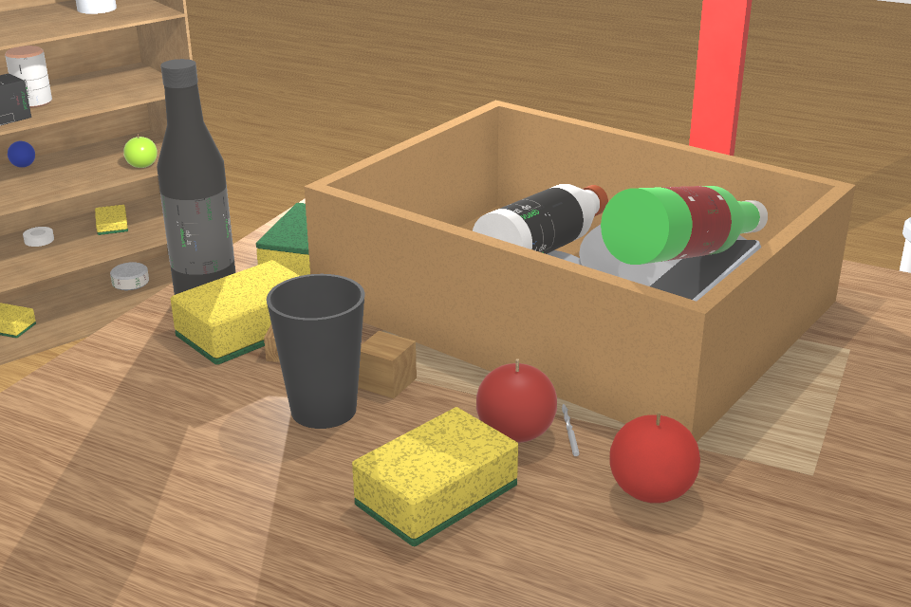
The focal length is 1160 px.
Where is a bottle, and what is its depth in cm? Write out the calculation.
Position in the image: (546, 217)
Edges: (533, 195), (554, 249)
Span in pixels = sqrt((554 - 533)^2 + (249 - 195)^2) = 58 px
True span: about 5.2 cm
Depth = focal length * true span / span in pixels = 1160 * 5.2 / 58 = 104.0 cm
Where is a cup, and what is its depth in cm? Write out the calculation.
Position in the image: (319, 345)
Edges: (315, 274), (315, 428)
Span in pixels = 428 - 274 = 154 px
True span: about 12.3 cm
Depth = focal length * true span / span in pixels = 1160 * 12.3 / 154 = 92.6 cm
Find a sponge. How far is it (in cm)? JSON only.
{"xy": [228, 312], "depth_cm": 101.3}
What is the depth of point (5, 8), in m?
2.410
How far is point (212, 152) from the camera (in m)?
1.043
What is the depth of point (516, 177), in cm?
127.3
